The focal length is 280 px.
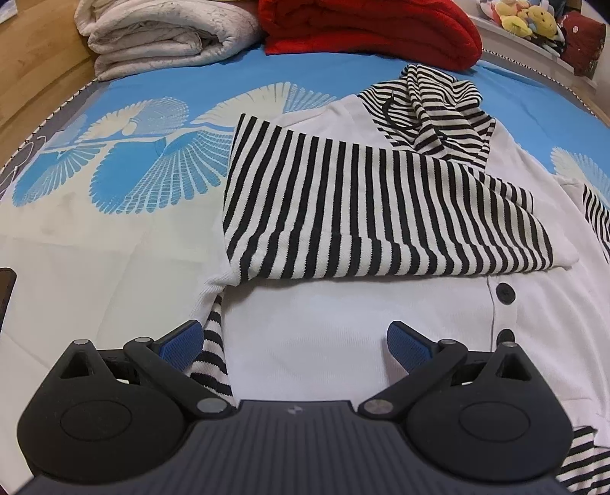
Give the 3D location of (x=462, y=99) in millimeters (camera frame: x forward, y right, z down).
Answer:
(346, 262, -249)

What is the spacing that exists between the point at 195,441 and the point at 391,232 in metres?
0.220

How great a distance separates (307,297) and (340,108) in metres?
0.272

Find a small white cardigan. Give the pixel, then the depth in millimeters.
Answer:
(324, 342), 201 millimeters

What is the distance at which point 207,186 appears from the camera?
30.1 cm

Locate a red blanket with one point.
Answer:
[374, 30]

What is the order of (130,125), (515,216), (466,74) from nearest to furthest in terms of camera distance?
(515,216) < (130,125) < (466,74)

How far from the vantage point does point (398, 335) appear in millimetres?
132

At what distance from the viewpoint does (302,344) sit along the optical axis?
0.202 metres

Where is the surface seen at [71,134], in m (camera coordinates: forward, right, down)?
(0.442, -0.516, -0.272)

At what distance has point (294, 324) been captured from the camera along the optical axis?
0.210 metres

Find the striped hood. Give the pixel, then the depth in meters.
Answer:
(431, 102), 0.339 meters

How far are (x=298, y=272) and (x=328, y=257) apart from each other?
0.025 m

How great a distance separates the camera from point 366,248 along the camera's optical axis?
0.702 ft

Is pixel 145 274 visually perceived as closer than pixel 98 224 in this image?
Yes

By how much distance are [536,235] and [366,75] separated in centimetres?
44.6

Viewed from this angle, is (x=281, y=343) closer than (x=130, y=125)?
Yes

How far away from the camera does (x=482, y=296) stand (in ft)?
0.646

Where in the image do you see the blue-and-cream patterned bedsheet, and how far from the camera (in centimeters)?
[114,171], 33.7 centimeters

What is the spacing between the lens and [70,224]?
0.935 feet

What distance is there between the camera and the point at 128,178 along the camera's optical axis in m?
0.324
